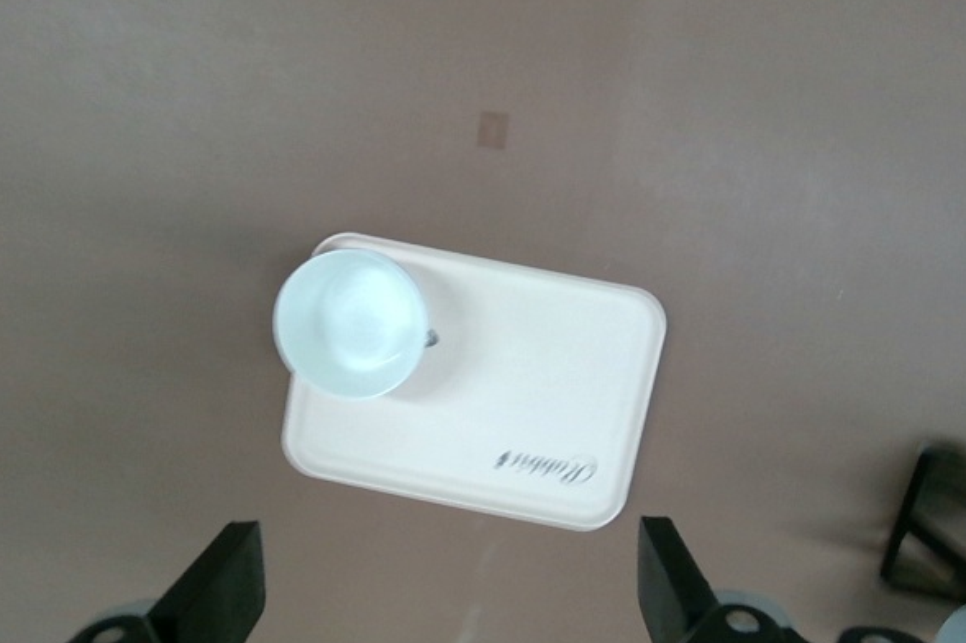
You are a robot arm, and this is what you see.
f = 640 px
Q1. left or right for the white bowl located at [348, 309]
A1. left

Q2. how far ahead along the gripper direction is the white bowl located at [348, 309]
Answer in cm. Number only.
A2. 37.1

